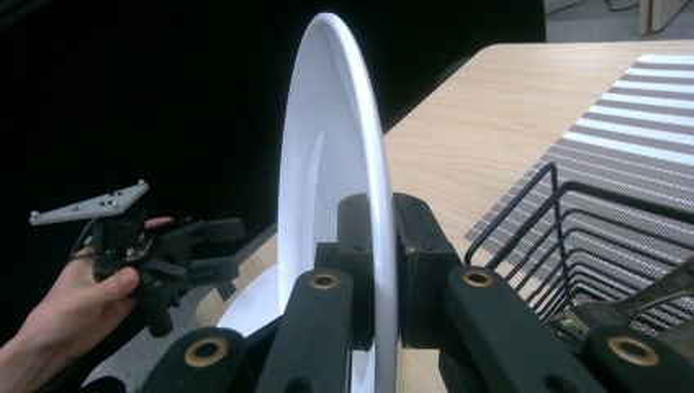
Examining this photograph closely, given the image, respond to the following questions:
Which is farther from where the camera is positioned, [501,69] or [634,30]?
[634,30]

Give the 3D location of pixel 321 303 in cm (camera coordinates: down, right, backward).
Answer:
(2.0, -0.5, -6.6)

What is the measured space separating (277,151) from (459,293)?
3.975 feet

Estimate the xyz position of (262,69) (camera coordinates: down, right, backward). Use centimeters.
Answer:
(-41.0, -26.6, -112.8)

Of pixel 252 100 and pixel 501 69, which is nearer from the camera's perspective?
pixel 501 69

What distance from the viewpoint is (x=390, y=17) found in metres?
1.321

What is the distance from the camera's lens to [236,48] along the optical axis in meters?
1.065

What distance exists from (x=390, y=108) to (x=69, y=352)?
132.3 centimetres

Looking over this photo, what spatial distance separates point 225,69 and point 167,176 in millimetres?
364

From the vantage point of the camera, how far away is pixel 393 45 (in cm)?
136.7

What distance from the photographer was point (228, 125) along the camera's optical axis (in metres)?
1.120

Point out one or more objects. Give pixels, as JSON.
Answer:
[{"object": "plate", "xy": [336, 164]}]

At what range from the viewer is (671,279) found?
0.467 ft

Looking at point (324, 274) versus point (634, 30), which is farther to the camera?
point (634, 30)

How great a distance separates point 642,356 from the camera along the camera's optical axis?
2.19 inches

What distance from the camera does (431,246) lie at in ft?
0.263

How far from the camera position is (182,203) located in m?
1.111

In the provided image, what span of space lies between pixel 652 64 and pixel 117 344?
5.227 feet
